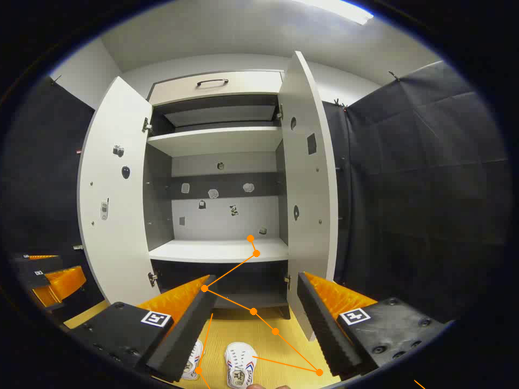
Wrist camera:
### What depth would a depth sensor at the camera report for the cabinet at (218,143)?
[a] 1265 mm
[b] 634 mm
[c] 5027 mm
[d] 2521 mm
[b]

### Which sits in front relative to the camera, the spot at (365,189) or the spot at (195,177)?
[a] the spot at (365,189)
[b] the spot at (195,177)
[b]

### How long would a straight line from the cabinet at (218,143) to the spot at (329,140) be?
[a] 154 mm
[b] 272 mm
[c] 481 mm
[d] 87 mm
[c]

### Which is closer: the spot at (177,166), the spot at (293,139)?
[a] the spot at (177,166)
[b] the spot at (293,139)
[b]

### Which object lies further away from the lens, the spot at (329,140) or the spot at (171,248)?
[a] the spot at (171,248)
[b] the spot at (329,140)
[a]

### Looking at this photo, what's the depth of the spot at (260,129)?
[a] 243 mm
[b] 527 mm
[b]

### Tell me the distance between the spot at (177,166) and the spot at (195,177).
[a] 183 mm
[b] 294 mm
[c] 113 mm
[c]

